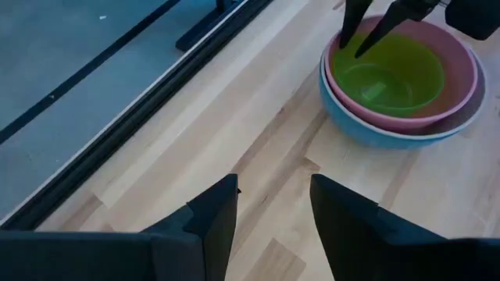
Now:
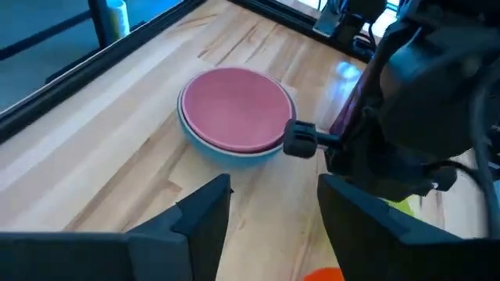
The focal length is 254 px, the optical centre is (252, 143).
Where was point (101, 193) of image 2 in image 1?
[238, 165]
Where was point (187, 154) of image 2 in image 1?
[326, 129]
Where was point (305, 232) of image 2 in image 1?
hidden
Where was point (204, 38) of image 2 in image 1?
out of view
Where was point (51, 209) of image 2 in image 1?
[196, 176]
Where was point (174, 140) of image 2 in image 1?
[310, 112]
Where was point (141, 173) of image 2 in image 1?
[276, 147]
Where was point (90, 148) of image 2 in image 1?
[226, 117]
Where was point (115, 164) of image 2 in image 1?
[250, 135]
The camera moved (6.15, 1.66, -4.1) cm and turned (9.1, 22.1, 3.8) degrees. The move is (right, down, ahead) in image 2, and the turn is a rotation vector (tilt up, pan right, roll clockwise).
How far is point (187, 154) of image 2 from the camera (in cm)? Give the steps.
In image 1: (326, 129)
Lens distortion: small
Without the rotation = (326, 129) rotated by (-9.1, -22.1, -3.8) degrees = (226, 168)
Parallax in x = 226 − 187 = 39 px
Pixels from centre = 226 − 252 = -26 px
Depth = (focal length × move right − pixels from centre × move ahead) ÷ parallax = (254 × 6.15 − (-26) × (-4.1)) ÷ 39 = (1562.1 − 106.6) ÷ 39 = 1455.5 ÷ 39 = 37.3 cm
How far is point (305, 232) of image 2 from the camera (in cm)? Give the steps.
In image 1: hidden, so can't triangulate
Depth by eye ≈ 34.8 cm
